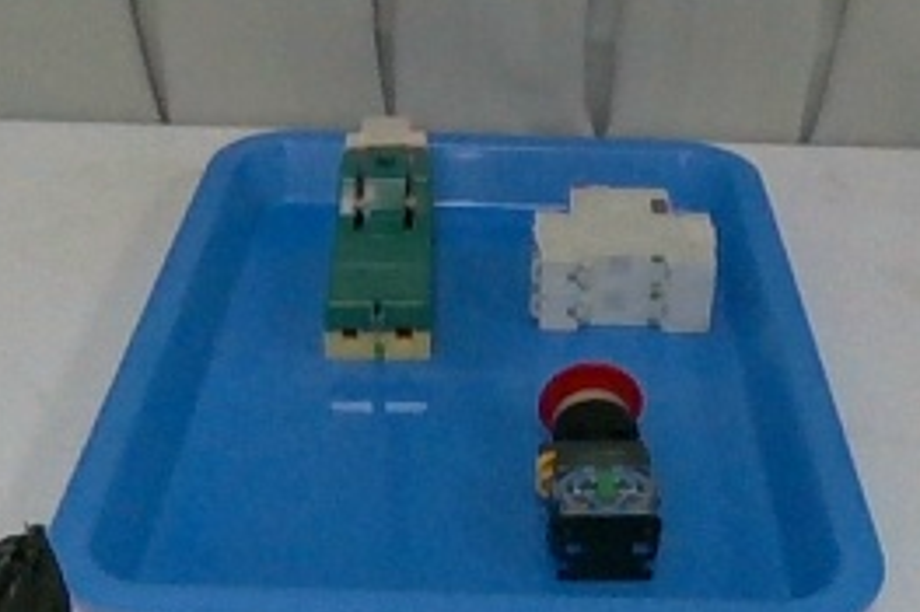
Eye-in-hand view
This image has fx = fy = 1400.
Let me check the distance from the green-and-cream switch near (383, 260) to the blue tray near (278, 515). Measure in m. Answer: Around 0.130 m, point to point.
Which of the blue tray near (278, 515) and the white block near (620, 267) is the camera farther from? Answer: The white block is the more distant one.
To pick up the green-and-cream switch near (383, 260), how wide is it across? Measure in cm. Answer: About 4.1 cm across.
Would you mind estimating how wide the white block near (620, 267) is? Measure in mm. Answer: That'd be about 75 mm.
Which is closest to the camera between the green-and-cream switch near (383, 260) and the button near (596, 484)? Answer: The button.
